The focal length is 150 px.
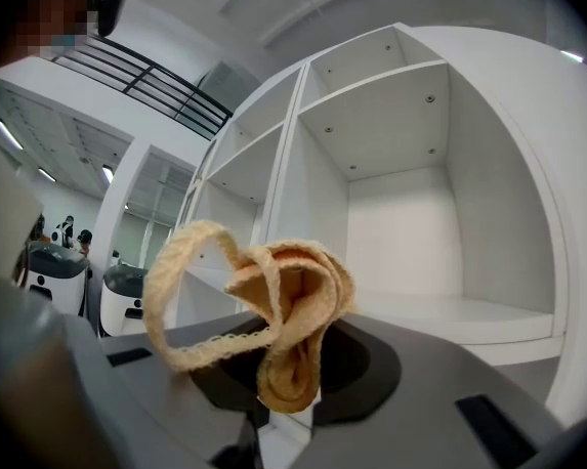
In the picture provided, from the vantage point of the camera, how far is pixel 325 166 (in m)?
0.306

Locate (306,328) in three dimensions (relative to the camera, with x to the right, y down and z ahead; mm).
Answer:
(7, 53, 79)

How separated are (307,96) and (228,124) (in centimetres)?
46.3

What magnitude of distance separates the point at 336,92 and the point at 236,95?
131.97 inches

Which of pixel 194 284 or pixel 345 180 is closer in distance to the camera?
pixel 345 180

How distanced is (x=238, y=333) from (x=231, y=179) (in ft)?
1.711

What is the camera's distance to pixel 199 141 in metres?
1.662

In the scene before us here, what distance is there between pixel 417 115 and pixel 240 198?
61.0cm

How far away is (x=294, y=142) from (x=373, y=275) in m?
0.313

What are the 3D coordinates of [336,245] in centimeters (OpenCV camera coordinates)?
(9.3, 2.3, 32.6)

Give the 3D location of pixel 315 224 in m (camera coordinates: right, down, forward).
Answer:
(0.037, -0.017, 0.264)

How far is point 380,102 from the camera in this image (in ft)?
0.590

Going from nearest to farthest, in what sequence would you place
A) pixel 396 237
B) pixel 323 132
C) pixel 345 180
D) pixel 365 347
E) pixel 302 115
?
pixel 365 347, pixel 302 115, pixel 323 132, pixel 396 237, pixel 345 180

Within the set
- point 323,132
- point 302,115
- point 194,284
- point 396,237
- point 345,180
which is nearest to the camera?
point 302,115

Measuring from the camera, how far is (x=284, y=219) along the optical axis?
0.675ft

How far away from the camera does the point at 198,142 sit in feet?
5.422

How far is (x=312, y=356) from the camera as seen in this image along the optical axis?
83mm

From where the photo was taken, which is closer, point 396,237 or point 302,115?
point 302,115

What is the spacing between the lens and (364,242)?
35.1 cm

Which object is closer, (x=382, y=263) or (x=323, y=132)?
(x=323, y=132)

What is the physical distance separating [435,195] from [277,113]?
603mm

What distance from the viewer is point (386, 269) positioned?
0.989ft

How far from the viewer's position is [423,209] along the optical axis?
10.80 inches
